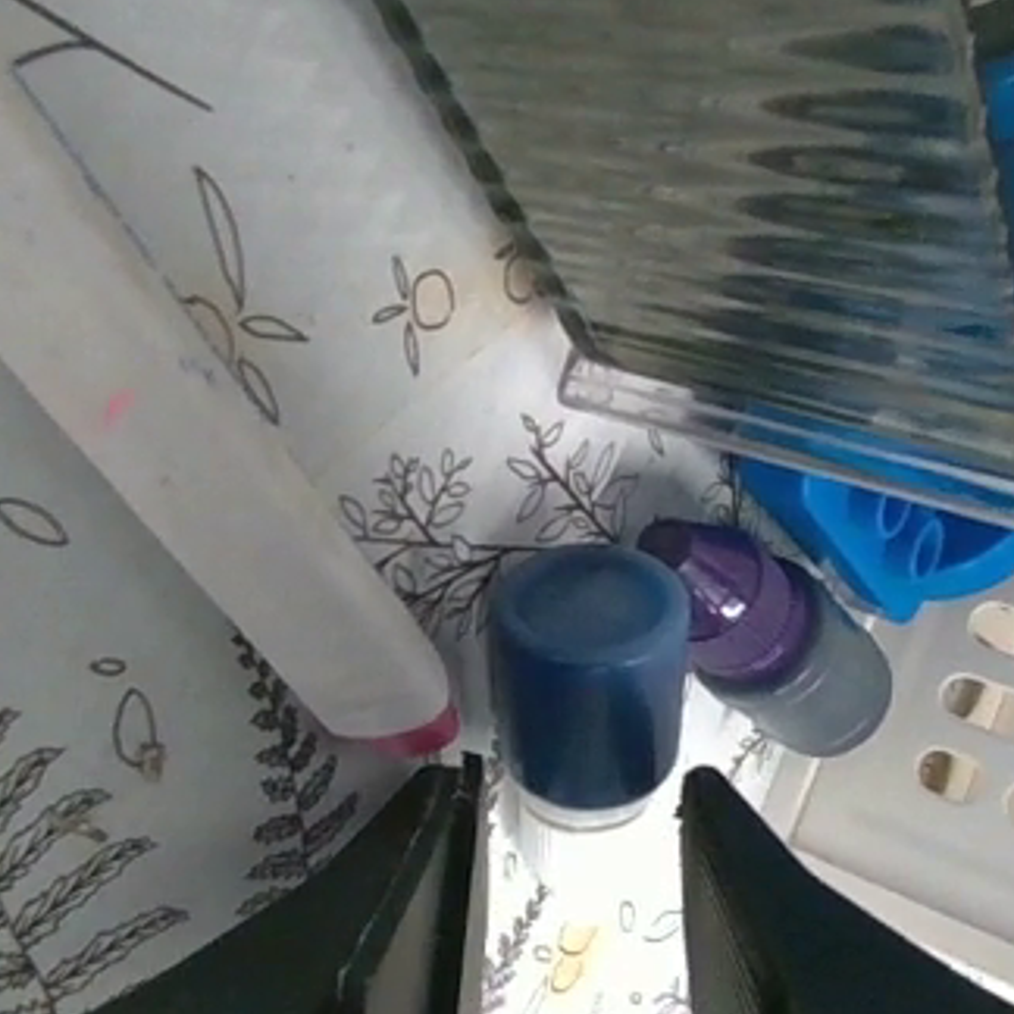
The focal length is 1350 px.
**Question:** How wide is the lid at (589, 602) from the gripper's point of view?
**Answer:** 2.0 cm

**Question:** Can u tell how long the lid at (589, 602) is
**Answer:** 2.9 cm

**Question:** Which sits in front relative to the camera, the bottle at (783, 652) or the lid at (589, 602)?
**Answer:** the lid

**Question:** how wide would u say the bottle at (783, 652) is
**Answer:** 2.0 cm

